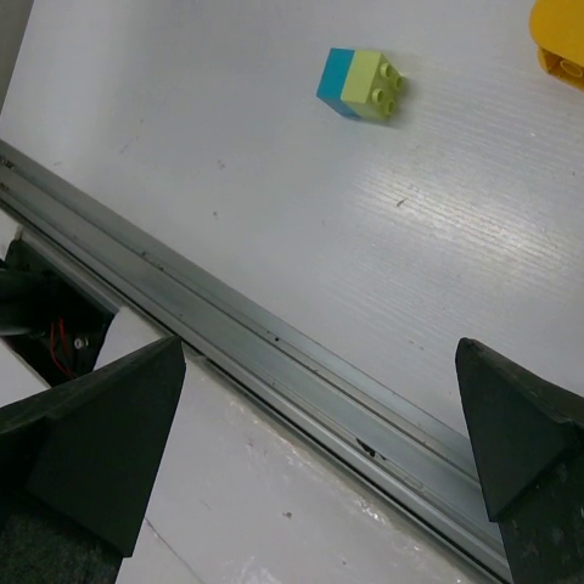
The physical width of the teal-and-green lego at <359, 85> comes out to 5 cm.
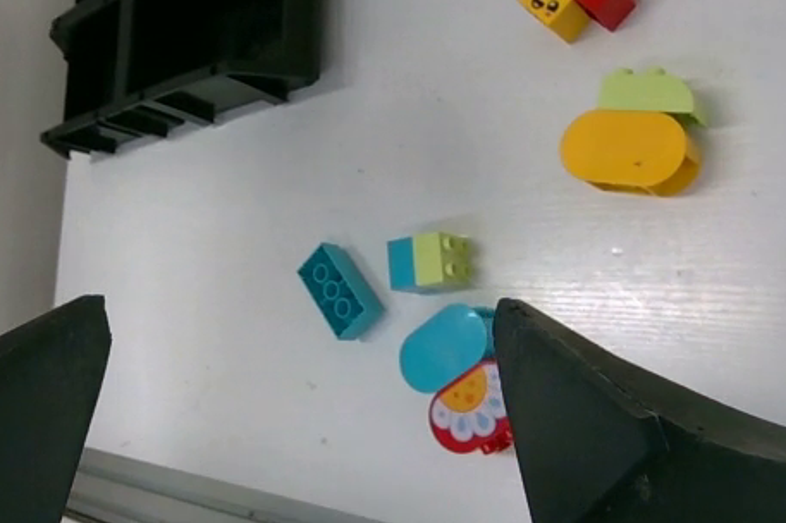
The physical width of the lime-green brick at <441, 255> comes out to 4 cm.
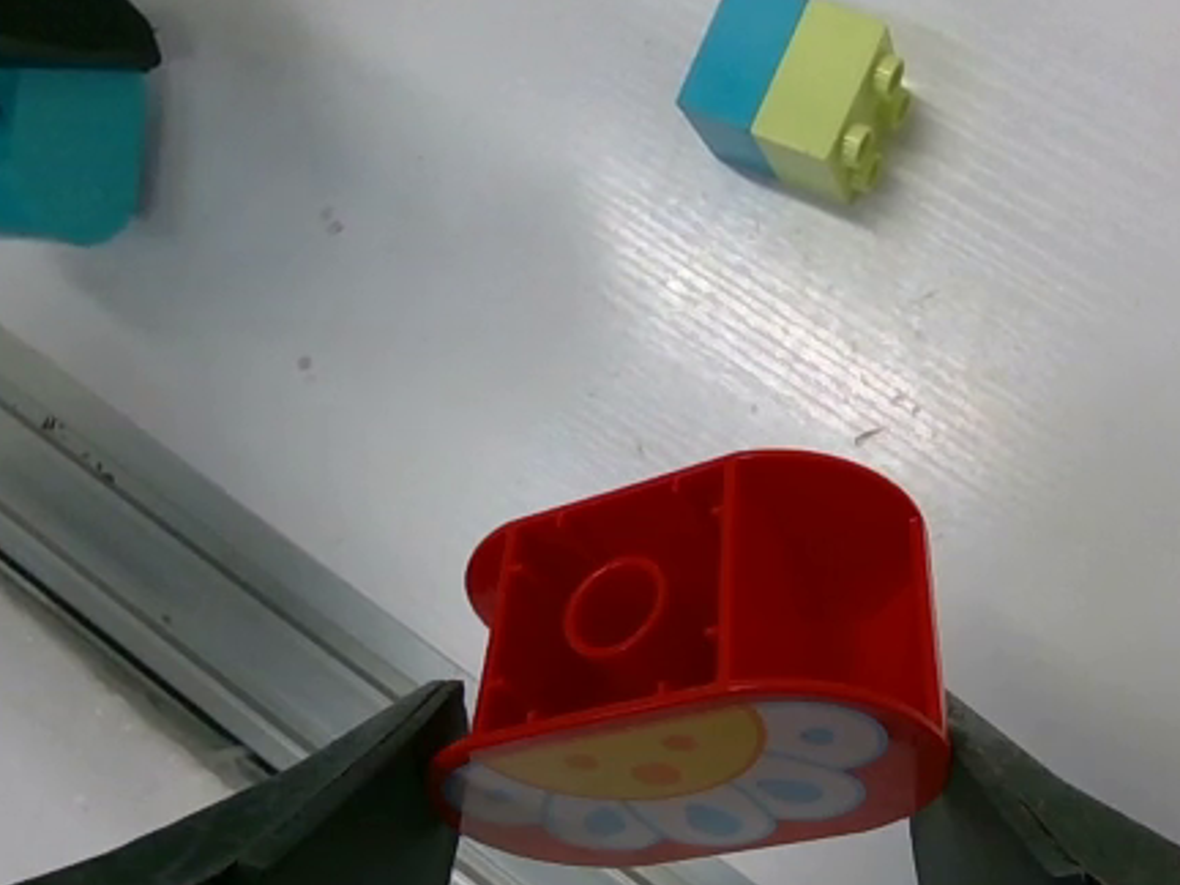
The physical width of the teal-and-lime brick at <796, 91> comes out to 5 cm.
